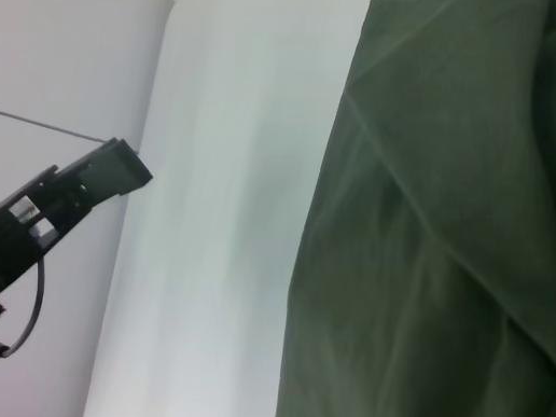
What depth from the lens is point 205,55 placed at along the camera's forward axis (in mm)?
700

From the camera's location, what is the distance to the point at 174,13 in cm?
89.0

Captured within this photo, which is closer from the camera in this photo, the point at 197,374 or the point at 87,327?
the point at 197,374

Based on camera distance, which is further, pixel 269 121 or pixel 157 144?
pixel 157 144

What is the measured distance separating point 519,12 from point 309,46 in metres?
0.218

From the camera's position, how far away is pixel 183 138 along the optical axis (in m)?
0.700

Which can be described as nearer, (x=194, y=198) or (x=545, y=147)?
(x=545, y=147)

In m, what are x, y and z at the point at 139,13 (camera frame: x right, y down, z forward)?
(-0.192, -0.270, 0.917)

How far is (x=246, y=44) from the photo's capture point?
23.15 inches

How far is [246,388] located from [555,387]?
0.825 ft

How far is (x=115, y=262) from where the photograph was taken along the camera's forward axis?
886 mm

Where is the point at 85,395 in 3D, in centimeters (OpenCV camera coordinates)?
(-25.3, 24.7, 85.8)

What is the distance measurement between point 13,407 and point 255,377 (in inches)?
21.28

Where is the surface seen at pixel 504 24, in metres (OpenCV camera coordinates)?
(0.091, -0.074, 0.266)

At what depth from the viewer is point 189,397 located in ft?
1.677

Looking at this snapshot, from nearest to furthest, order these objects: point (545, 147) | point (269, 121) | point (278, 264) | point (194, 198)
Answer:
point (545, 147)
point (278, 264)
point (269, 121)
point (194, 198)

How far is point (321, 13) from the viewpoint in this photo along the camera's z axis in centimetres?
46.0

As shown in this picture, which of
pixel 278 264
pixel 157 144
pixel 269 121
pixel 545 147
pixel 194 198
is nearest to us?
pixel 545 147

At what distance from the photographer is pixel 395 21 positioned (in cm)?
35.5

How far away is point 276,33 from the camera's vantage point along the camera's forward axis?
52.8 centimetres

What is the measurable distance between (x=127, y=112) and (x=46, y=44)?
0.131 m

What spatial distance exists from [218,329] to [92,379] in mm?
409

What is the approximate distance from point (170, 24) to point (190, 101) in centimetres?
22.7
